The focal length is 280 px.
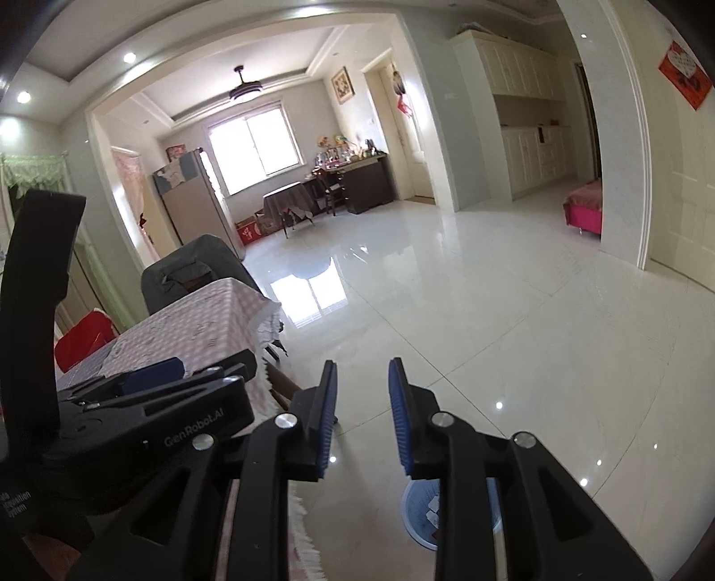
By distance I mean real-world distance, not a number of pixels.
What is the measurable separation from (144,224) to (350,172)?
9.065 ft

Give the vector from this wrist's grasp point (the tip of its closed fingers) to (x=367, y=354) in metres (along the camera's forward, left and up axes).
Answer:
(1.215, -0.038, -0.233)

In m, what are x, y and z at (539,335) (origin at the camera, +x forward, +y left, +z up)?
(1.066, -0.829, -0.164)

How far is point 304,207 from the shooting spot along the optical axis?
395.3cm

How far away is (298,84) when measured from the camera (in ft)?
12.76

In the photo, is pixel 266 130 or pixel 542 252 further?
pixel 266 130

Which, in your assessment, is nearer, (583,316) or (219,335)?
(219,335)

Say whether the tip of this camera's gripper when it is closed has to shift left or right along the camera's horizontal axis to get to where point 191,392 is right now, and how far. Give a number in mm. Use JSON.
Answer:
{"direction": "left", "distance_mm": 66}

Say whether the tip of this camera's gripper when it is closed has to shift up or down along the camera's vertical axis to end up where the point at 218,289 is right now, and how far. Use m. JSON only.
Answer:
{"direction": "up", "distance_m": 0.060}

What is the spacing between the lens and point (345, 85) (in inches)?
137.56

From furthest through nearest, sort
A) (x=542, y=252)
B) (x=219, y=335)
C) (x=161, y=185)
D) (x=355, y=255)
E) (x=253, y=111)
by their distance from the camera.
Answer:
(x=253, y=111) > (x=161, y=185) > (x=355, y=255) > (x=542, y=252) > (x=219, y=335)

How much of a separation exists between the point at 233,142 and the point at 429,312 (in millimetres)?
4607

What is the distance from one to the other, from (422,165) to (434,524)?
381.5 centimetres

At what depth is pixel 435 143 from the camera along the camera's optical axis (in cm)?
252.8

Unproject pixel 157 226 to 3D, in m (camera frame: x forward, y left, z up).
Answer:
(2.556, 2.415, 0.874)

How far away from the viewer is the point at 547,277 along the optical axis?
139.1cm

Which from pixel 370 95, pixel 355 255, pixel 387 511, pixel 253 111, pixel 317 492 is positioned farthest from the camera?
pixel 253 111

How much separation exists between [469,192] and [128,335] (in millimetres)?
3271

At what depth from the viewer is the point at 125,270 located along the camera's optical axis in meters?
1.75

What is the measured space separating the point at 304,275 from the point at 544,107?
417.5 centimetres

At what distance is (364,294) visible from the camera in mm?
1855

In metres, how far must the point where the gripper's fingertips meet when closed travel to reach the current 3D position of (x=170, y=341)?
0.47

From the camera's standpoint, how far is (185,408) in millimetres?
77

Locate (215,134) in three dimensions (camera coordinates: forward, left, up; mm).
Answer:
(3727, 2549, 2923)

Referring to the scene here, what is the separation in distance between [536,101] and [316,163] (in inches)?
155.78

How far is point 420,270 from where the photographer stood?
1.91 metres

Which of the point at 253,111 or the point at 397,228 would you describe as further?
the point at 253,111
